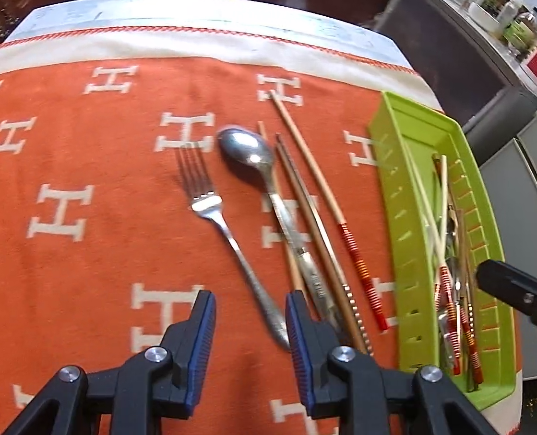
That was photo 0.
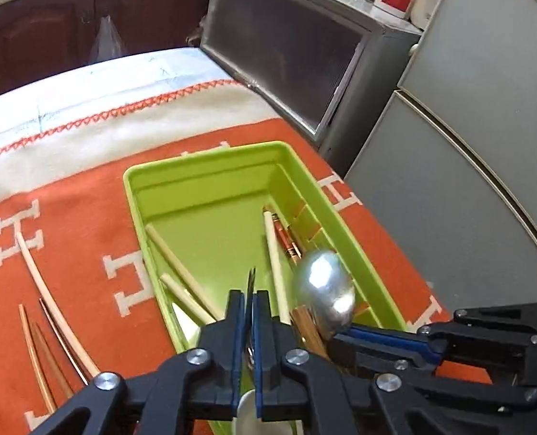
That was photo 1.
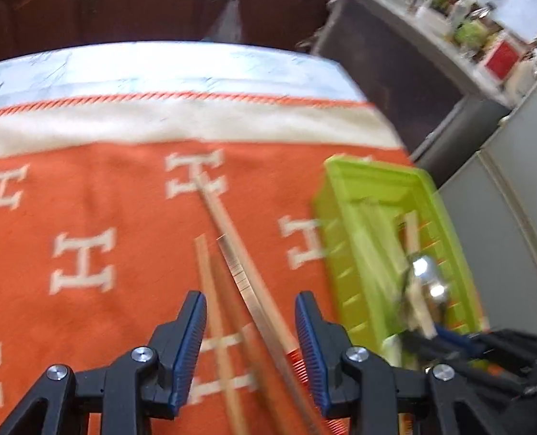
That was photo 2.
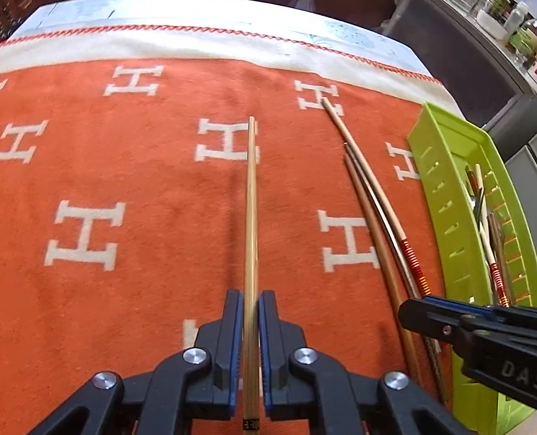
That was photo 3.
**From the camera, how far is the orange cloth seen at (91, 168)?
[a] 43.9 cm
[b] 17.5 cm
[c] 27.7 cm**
[b]

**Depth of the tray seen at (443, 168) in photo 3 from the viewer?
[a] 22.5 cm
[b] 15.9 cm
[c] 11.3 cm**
[a]

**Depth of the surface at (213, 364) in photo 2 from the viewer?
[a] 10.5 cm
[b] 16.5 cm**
[b]

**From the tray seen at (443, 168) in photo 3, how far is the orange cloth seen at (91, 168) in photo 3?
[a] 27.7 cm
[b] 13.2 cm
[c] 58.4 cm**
[a]

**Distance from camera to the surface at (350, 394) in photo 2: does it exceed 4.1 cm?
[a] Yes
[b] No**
[a]

